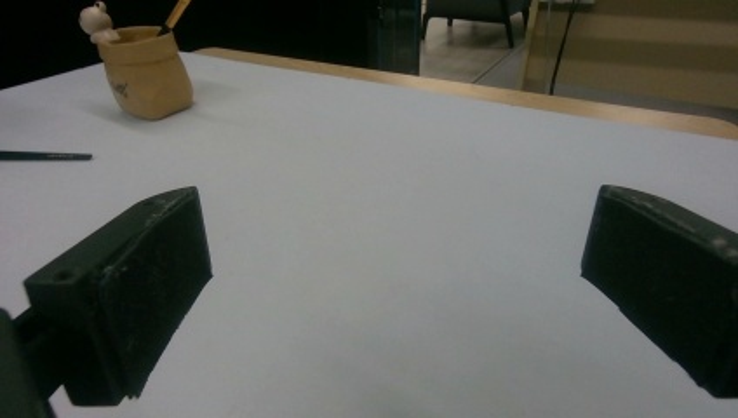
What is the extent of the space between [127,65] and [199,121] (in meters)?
0.08

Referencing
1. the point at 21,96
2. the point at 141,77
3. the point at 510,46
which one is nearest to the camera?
the point at 141,77

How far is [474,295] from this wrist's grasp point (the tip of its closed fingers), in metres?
0.10

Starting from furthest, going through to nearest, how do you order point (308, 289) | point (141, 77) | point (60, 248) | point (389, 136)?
point (141, 77), point (389, 136), point (60, 248), point (308, 289)

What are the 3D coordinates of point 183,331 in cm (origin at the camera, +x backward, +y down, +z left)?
(-18.5, 6.1, 9.1)

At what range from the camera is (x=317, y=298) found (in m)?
0.20

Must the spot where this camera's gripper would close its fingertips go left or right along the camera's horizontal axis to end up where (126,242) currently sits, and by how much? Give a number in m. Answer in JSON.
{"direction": "left", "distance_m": 0.050}

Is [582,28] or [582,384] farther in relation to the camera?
[582,28]

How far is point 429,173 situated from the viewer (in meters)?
0.29

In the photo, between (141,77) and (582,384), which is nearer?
(582,384)

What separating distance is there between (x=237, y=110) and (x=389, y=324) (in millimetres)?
319

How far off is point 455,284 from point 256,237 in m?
0.12

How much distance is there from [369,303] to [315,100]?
11.45 inches

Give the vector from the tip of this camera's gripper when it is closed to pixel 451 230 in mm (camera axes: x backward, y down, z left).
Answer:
(-122, 7, -43)

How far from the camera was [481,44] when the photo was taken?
3.22m

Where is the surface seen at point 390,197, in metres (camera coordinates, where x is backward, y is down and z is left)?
(-0.267, -0.008, -0.016)

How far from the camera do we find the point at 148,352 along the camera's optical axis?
0.220 feet

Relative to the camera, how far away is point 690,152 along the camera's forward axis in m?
0.29

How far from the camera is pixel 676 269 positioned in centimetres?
6.3

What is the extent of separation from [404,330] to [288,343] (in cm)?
5.5

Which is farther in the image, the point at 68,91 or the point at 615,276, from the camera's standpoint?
the point at 68,91

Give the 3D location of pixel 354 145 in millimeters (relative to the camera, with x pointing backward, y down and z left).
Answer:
(-332, -55, 13)

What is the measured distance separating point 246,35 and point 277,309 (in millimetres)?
1459

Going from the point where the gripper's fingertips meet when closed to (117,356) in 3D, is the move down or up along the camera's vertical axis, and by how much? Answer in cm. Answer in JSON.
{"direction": "down", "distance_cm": 1.7}

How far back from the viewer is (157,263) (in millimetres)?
70

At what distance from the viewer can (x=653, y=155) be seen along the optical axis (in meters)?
0.29

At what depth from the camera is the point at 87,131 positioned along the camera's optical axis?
1.249 ft
